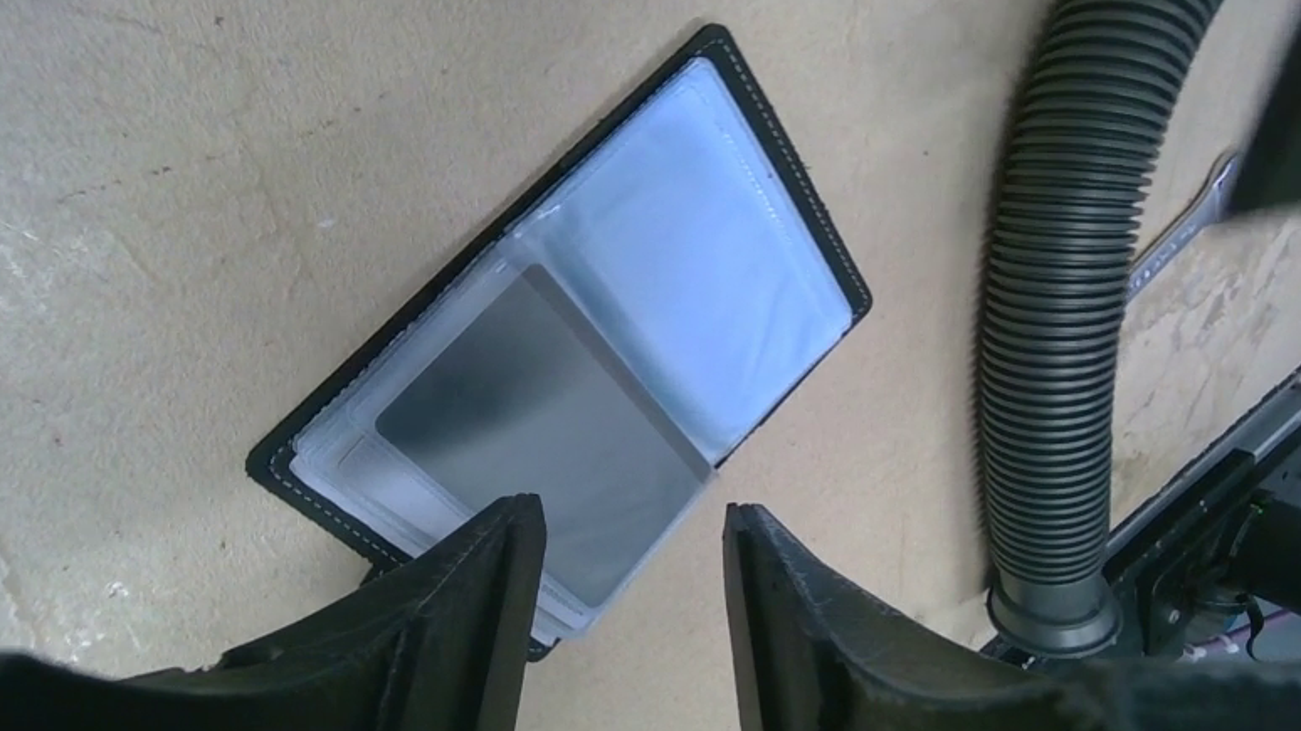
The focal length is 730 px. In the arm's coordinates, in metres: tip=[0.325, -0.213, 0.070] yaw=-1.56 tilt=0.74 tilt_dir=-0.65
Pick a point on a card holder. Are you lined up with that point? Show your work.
Card holder: at (602, 347)
Going straight down, the gripper lands at: (554, 447)
Gap right in the image ~ 0.013 m
Gap up in the image ~ 0.025 m
Image right, in the arm's axes = (cos(yaw), sin(yaw)) = (cos(-1.56), sin(-1.56)) = (0.011, -1.000)
Image up, in the arm's axes = (-sin(yaw), cos(yaw)) = (1.000, 0.011)
Move = gap right * image right + gap up * image up = 0.013 * (0.011, -1.000) + 0.025 * (1.000, 0.011) = (0.025, -0.013) m
New position = tip + move = (0.325, -0.213) + (0.025, -0.013) = (0.350, -0.226) m
Distance to move = sqrt(0.025**2 + (-0.013)**2) = 0.028 m
Lined up (within 0.02 m)? 0.028 >= 0.02, so no
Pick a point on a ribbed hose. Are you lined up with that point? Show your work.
Ribbed hose: at (1121, 41)
Going straight down, the gripper lands at: (554, 447)
Gap right in the image ~ 0.186 m
Gap up in the image ~ 0.111 m
Image right, in the arm's axes = (cos(yaw), sin(yaw)) = (cos(-1.56), sin(-1.56)) = (0.011, -1.000)
Image up, in the arm's axes = (-sin(yaw), cos(yaw)) = (1.000, 0.011)
Move = gap right * image right + gap up * image up = 0.186 * (0.011, -1.000) + 0.111 * (1.000, 0.011) = (0.113, -0.185) m
New position = tip + move = (0.325, -0.213) + (0.113, -0.185) = (0.438, -0.398) m
Distance to move = sqrt(0.113**2 + (-0.185)**2) = 0.217 m
Lined up (within 0.02 m)? 0.217 >= 0.02, so no
